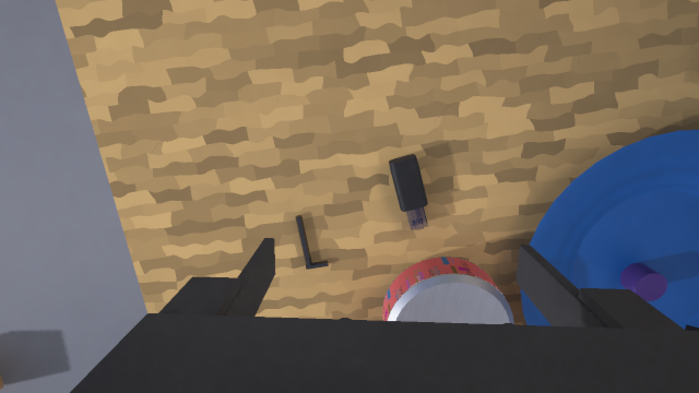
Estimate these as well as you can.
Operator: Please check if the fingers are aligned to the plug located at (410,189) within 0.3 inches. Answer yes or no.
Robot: No
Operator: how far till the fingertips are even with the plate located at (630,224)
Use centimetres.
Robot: 11.8 centimetres
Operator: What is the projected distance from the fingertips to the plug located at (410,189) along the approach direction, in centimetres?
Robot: 10.3 centimetres
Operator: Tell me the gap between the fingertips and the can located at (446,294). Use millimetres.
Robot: 110 millimetres
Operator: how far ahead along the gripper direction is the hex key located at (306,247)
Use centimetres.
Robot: 11.1 centimetres
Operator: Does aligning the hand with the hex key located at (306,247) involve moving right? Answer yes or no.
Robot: No
